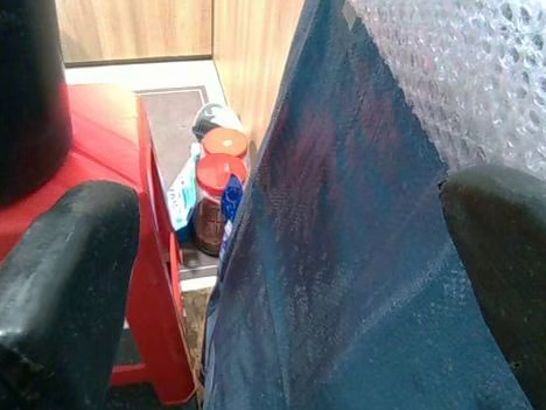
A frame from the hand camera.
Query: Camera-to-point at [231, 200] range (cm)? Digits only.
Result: 86.7
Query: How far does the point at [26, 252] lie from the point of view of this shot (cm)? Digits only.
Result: 6.4
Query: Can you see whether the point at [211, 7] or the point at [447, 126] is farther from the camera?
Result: point at [211, 7]
